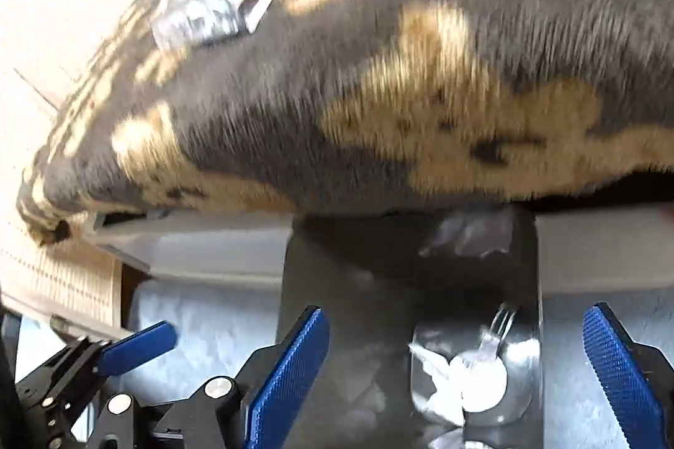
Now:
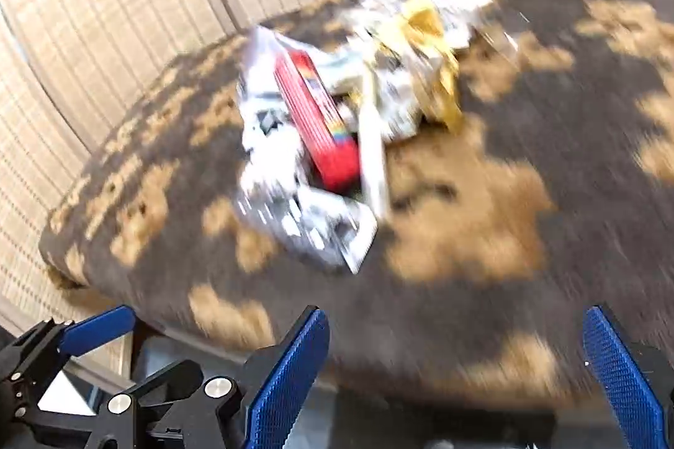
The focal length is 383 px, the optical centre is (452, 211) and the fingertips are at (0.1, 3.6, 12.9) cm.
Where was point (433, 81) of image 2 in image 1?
out of view
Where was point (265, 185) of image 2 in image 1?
out of view
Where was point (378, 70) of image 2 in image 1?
out of view
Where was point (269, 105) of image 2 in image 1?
out of view
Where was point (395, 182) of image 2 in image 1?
out of view
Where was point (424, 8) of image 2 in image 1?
out of view
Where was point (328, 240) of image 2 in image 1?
[231, 16]
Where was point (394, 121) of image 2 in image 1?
out of view
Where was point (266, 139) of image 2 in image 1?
out of view
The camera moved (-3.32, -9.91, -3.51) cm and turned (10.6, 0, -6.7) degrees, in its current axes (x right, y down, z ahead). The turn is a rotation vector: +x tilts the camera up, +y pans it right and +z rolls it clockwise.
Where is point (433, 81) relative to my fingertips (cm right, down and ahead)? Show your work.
Same point in image 1: out of view, so can't triangulate
Depth ≈ 22.1 cm
Right of the camera ≈ -1.1 cm
Down from the camera ≈ -7.8 cm
Offset = (right, down, depth) − fingertips = (-1.1, -7.8, 22.1) − (0.1, 3.6, 12.9) = (-1.2, -11.4, 9.2) cm
Would closing now pinch that exact spot? no
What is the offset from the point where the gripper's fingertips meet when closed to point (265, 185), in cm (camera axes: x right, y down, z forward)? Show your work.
Same point in image 1: out of view, so can't triangulate
Depth ≈ 20.9 cm
Right of the camera ≈ -11.1 cm
Down from the camera ≈ -1.6 cm
Offset = (right, down, depth) − fingertips = (-11.1, -1.6, 20.9) − (0.1, 3.6, 12.9) = (-11.2, -5.2, 8.0) cm
Would closing now pinch that exact spot? no
